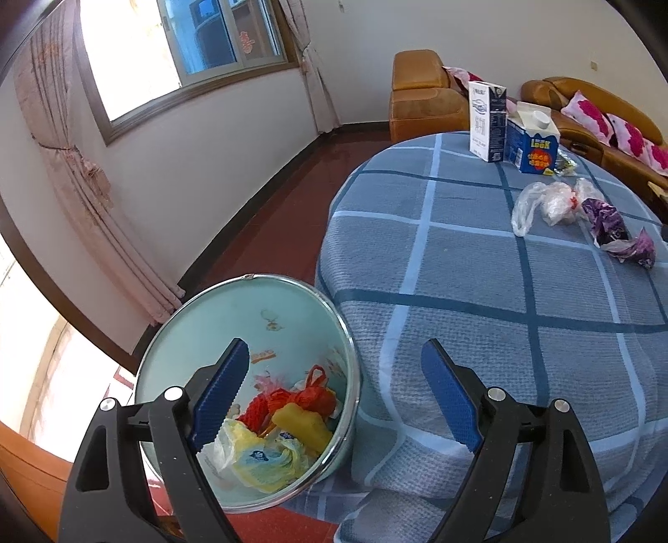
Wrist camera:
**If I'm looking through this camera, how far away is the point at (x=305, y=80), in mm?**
1895

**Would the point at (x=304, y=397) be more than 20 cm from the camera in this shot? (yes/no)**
Yes

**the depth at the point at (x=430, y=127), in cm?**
94.3

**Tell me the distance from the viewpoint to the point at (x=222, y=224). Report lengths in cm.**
138.4

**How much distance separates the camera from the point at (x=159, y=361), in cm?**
22.0

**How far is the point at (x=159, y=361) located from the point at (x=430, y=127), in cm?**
120.1

